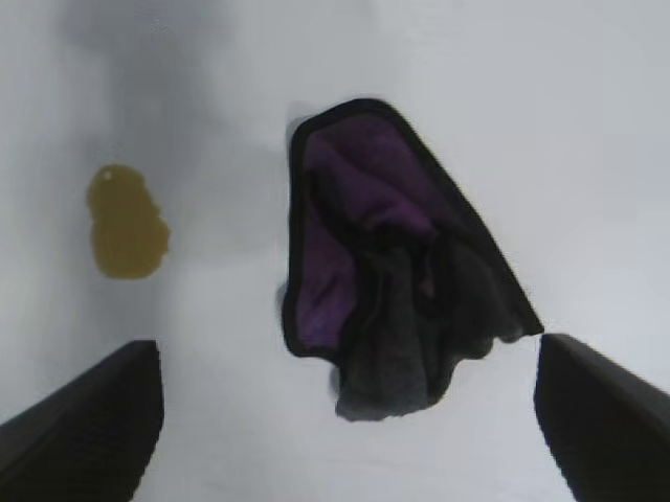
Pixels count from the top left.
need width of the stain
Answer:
3.7 cm.
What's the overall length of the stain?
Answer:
6.0 cm.
